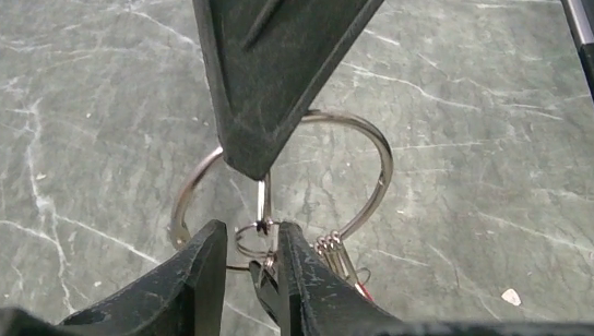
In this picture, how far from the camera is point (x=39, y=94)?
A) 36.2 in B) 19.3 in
B
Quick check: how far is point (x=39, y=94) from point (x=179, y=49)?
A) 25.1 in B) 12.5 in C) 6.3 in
C
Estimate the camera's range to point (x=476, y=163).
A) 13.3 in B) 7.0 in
A
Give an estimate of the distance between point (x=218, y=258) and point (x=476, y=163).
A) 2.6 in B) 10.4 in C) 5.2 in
B
